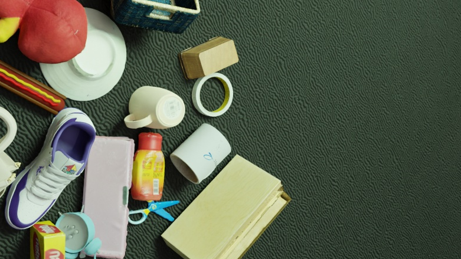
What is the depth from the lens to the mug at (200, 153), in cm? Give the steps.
Opposite edges: (180, 173), (221, 133)
True span across the view ≈ 12.0 cm
Span in the image = √((221 - 180)² + (173 - 133)²) = 57 px
Focal length ≈ 540 px
Depth = focal length · true span / span in the image = 540 · 12.0 / 57 = 113.7 cm
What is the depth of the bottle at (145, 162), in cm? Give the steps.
Opposite edges: (151, 132), (145, 200)
True span across the view ≈ 13.8 cm
Span in the image = √((151 - 145)² + (200 - 132)²) = 68 px
Depth = focal length · true span / span in the image = 540 · 13.8 / 68 = 109.6 cm
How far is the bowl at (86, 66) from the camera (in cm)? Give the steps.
Opposite edges: (116, 25), (61, 94)
True span across the view ≈ 16.5 cm
Span in the image = √((116 - 61)² + (94 - 25)²) = 88 px
Depth = focal length · true span / span in the image = 540 · 16.5 / 88 = 101.2 cm
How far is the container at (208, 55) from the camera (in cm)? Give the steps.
Opposite edges: (182, 68), (235, 46)
True span across the view ≈ 11.9 cm
Span in the image = √((235 - 182)² + (68 - 46)²) = 57 px
Depth = focal length · true span / span in the image = 540 · 11.9 / 57 = 112.7 cm
